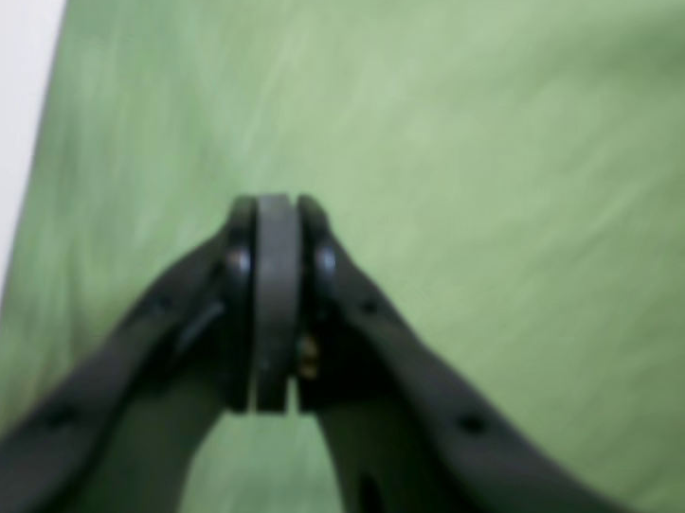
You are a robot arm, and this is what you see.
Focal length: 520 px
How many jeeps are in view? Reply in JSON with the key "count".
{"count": 0}

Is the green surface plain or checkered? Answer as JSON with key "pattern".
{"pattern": "plain"}

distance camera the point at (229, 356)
9.5 cm.

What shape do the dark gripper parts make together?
They form an upside-down V, meeting near the middle of the photo.

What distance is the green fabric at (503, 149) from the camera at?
It's about 20.9 cm away.

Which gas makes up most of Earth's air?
Nitrogen

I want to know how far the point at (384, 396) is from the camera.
Its depth is about 7.6 cm.

